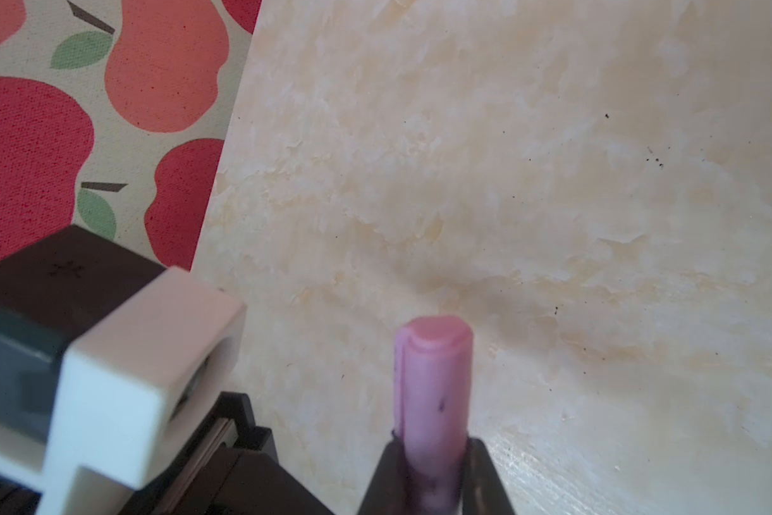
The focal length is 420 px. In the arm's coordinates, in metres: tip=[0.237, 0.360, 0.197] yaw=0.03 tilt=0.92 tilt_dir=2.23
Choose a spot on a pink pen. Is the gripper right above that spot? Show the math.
Pink pen: at (432, 374)
Where the gripper would land: (626, 379)
Offset right in the image: about 0.015 m (as if seen from straight overhead; perspective puts the point's pixel left of the landing spot)
Offset up in the image: about 0.021 m
Image right, in the arm's axes = (cos(yaw), sin(yaw)) = (cos(0.03), sin(0.03)) = (1.000, 0.030)
Image up, in the arm's axes = (-sin(yaw), cos(yaw)) = (-0.030, 1.000)
Move = offset right * image right + offset up * image up = 0.015 * (1.000, 0.030) + 0.021 * (-0.030, 1.000) = (0.014, 0.021) m
Target = tip + move = (0.237, 0.360) + (0.014, 0.021) = (0.251, 0.381) m
Distance to move = sqrt(0.014^2 + 0.021^2) = 0.025 m
Lined up (within 0.02 m)? 0.025 >= 0.02, so no
